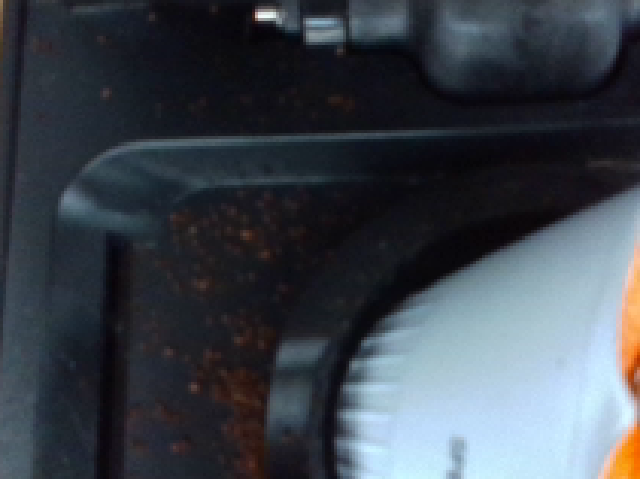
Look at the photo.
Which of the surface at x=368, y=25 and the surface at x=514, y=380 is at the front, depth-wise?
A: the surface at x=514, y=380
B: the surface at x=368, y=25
A

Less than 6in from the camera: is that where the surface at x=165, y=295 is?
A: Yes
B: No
A

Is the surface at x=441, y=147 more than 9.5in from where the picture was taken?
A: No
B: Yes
A

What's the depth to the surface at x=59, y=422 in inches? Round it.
4in

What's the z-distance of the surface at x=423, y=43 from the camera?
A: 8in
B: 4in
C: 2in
B

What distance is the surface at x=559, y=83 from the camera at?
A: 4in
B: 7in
A

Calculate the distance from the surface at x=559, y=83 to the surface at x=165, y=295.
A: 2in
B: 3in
A

